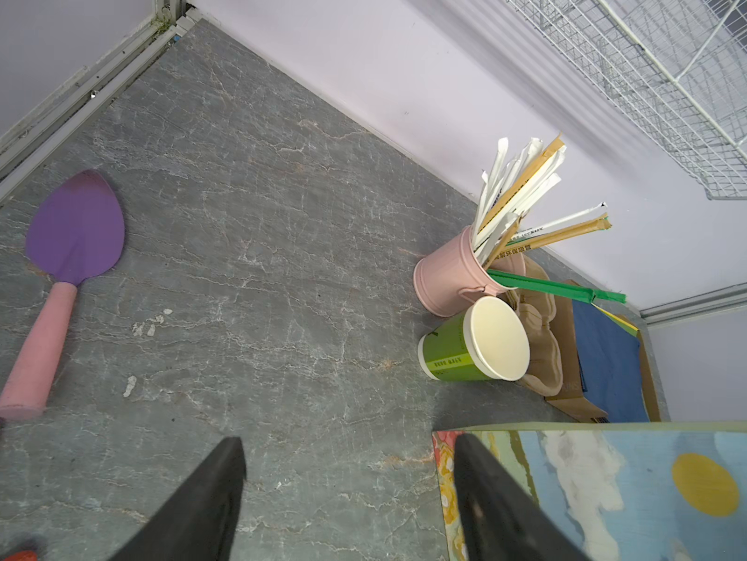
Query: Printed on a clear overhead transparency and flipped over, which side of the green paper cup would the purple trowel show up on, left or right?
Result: Right.
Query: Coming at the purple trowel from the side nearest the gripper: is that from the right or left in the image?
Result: Right.
